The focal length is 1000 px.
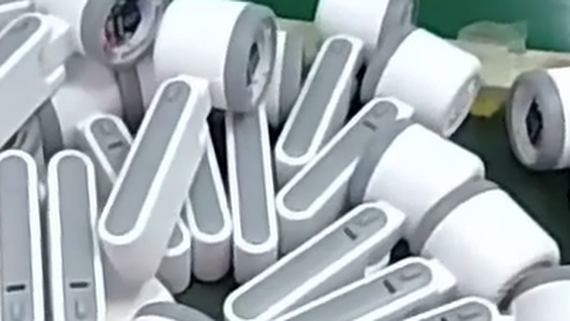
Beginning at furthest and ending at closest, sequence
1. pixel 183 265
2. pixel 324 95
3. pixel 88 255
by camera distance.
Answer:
pixel 324 95
pixel 183 265
pixel 88 255

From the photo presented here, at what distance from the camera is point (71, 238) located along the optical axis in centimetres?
46.7

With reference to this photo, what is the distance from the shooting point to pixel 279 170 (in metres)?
0.548

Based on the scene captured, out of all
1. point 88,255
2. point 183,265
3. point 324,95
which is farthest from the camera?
point 324,95

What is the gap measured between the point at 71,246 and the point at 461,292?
0.192 metres

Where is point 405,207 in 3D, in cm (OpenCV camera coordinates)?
(6.2, 2.4, 52.5)

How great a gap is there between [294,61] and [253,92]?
0.054 meters

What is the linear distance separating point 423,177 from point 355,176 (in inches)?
1.41

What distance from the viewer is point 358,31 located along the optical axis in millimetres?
616

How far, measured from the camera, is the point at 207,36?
20.91 inches

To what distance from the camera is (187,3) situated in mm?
539

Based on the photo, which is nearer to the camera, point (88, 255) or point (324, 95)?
point (88, 255)

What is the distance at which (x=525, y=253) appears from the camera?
502 mm

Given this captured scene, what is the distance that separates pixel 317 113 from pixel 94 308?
7.34 inches

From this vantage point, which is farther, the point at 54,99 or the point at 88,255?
the point at 54,99

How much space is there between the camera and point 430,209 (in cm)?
52.3

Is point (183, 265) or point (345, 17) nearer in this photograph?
point (183, 265)

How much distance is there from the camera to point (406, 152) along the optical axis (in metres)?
0.541

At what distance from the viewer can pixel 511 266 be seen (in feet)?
1.633

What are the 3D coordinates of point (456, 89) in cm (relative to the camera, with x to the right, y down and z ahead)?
(9.8, -4.1, 58.3)

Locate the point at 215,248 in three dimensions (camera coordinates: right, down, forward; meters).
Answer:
(-0.036, 0.045, 0.511)

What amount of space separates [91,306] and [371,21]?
0.873 feet

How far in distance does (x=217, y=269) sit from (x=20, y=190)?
4.47 inches
